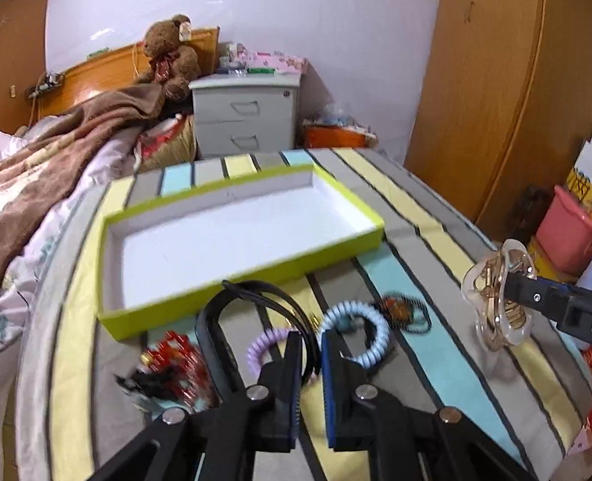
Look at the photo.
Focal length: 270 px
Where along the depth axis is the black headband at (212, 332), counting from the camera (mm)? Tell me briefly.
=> It's 118 mm away.
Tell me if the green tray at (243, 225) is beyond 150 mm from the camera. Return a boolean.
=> true
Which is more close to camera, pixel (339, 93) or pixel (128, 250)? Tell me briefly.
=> pixel (128, 250)
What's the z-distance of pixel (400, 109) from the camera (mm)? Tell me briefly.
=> 1280 mm, roughly.
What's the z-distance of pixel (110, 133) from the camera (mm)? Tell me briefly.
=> Estimated at 632 mm.
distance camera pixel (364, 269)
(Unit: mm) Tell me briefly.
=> 265 mm.
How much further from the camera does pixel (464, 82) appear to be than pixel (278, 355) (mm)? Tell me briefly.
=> Around 550 mm, I think.
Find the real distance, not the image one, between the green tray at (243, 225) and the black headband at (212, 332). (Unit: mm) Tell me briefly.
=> It comes to 193 mm.
